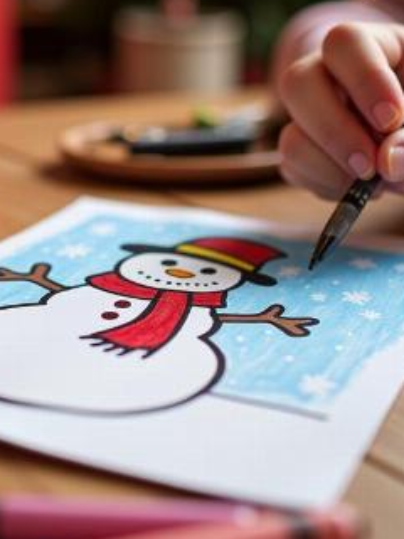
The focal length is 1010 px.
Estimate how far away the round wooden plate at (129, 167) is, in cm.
68.2
